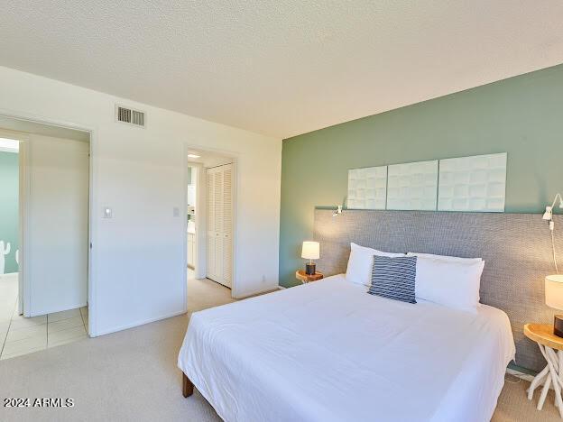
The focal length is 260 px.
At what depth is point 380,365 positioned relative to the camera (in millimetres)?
1342

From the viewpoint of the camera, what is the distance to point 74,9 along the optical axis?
1.51m

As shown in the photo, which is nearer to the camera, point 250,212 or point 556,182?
point 556,182

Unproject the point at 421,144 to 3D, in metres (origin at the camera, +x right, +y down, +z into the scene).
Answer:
(1.46, -0.69, 2.73)

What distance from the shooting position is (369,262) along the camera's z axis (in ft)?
8.99

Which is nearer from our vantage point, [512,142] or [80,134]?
[512,142]

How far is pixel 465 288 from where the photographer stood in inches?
84.4

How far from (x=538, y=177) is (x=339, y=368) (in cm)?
219

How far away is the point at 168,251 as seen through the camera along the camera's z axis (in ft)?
10.4

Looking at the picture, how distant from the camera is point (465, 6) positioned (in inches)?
56.7

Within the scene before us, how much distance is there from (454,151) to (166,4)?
8.52 feet

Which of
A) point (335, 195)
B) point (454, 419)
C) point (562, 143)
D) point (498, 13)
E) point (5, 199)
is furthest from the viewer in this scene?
point (5, 199)

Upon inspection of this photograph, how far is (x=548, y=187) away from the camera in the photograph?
6.71ft

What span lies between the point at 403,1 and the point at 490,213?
184 cm

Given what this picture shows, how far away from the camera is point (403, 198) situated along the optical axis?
283 cm

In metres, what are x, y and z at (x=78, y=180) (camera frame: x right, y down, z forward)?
(-2.68, -0.40, 3.45)

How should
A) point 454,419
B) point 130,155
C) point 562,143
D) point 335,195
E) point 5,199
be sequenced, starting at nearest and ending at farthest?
point 454,419, point 562,143, point 130,155, point 335,195, point 5,199

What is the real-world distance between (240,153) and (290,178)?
2.94 feet

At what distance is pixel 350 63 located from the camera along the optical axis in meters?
2.01

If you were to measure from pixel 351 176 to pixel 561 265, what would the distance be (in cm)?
201

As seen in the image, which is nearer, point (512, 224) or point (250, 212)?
point (512, 224)

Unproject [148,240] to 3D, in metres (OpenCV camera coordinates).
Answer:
(-1.53, 0.34, 3.00)

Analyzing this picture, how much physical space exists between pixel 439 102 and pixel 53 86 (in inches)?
144
